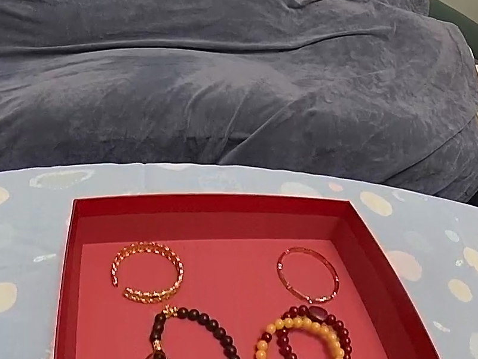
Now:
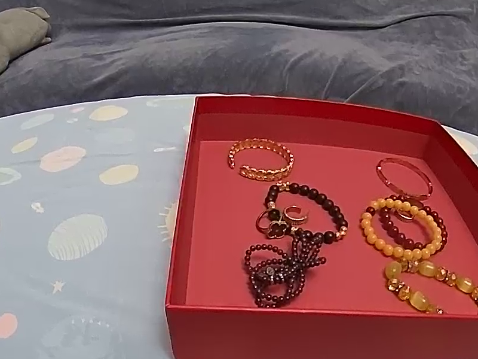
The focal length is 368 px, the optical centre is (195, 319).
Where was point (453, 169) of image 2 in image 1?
[364, 261]
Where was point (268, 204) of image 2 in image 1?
[153, 343]
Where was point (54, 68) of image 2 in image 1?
out of view
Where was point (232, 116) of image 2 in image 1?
[116, 219]
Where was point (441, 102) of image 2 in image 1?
[352, 131]
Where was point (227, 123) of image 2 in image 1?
[109, 226]
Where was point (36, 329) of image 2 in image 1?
out of view
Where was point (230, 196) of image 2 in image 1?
[114, 331]
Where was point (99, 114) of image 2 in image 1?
out of view
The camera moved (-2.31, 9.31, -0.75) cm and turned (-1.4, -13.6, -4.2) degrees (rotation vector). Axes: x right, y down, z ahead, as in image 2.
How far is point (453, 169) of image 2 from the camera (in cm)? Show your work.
In image 1: (364, 261)
Lens distortion: too large to triangulate
Depth by eye ≈ 25.2 cm
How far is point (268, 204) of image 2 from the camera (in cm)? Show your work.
In image 1: (153, 343)
Lens distortion: too large to triangulate
Depth by eye ≈ 25.4 cm
